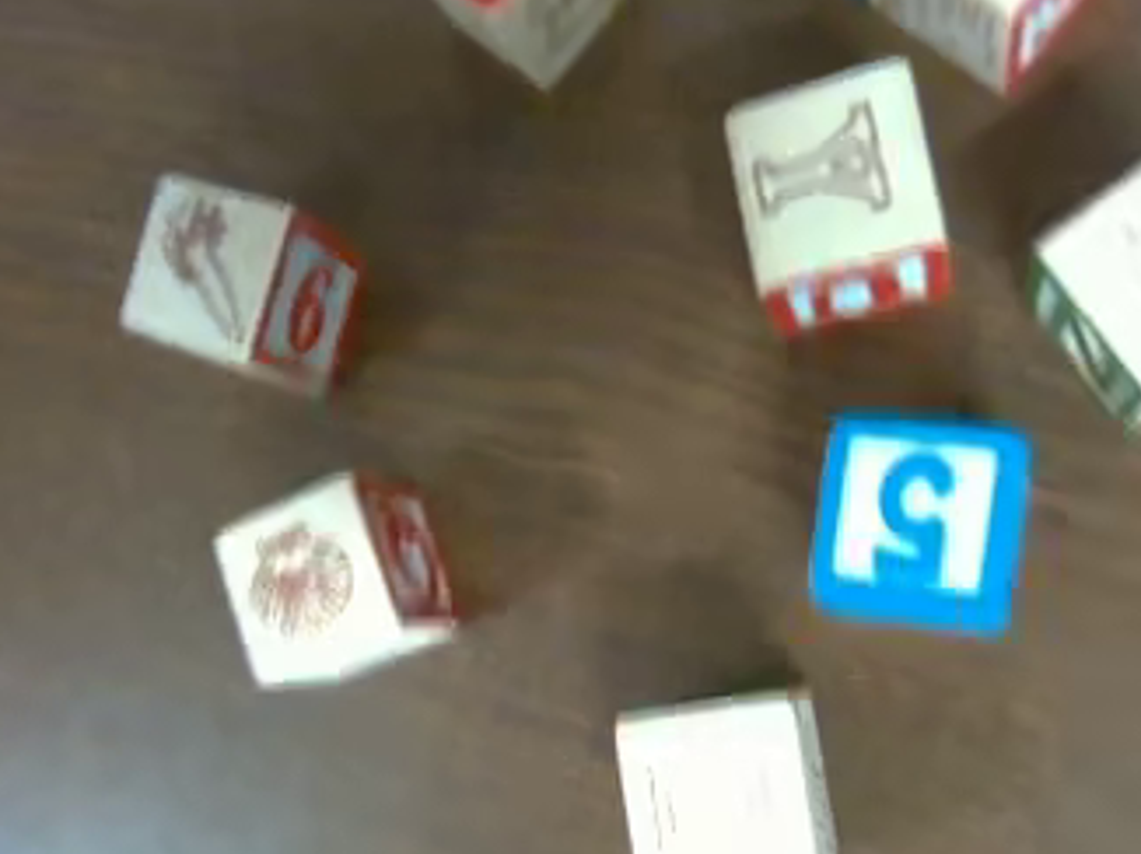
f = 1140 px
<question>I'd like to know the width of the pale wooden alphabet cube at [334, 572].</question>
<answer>4.0 cm</answer>
